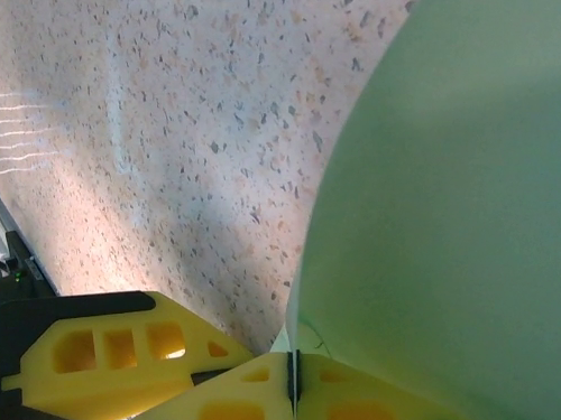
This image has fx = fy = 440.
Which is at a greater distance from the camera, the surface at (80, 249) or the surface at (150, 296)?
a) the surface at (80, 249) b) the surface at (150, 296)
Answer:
a
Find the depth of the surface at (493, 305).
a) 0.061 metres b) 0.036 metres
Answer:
a
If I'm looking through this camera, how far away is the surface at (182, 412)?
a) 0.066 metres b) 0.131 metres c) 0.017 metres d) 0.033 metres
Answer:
a
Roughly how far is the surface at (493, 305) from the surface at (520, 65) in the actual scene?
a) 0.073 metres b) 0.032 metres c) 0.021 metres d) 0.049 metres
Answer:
b
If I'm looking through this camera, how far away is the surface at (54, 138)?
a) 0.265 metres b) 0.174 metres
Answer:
a
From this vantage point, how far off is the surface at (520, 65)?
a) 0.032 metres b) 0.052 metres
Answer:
b
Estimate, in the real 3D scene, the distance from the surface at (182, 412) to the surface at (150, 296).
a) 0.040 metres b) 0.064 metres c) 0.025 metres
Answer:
b
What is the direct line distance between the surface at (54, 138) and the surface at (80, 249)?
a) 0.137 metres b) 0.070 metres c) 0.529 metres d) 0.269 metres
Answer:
b
